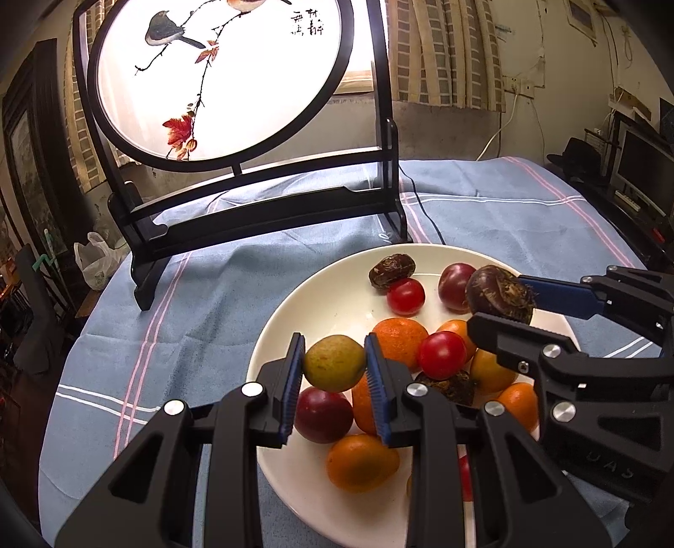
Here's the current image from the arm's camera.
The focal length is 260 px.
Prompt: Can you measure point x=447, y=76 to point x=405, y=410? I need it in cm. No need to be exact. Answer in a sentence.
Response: Measured point to point, point x=447, y=76 and point x=405, y=410 are 88 cm apart.

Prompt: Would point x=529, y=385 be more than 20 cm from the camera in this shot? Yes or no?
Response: No

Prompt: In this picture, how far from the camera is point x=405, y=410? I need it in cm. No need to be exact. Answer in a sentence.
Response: The z-distance from the camera to point x=405, y=410 is 7 cm.

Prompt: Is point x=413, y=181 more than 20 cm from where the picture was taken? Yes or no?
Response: Yes

